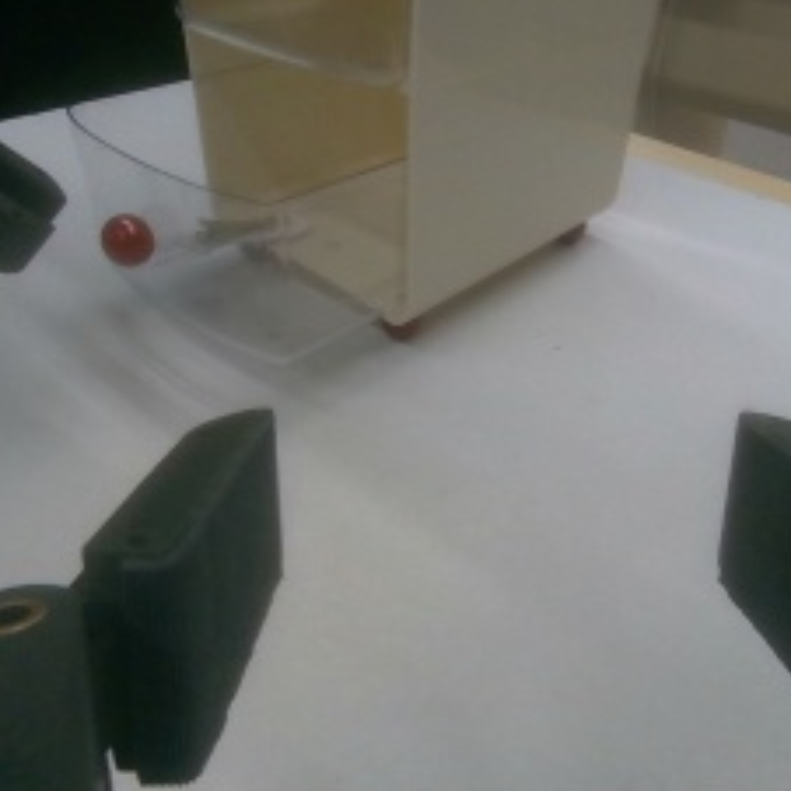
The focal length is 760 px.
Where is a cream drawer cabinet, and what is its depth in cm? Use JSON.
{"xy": [481, 131], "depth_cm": 27.4}
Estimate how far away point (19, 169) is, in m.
0.244
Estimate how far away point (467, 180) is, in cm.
28.1
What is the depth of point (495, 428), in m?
0.271
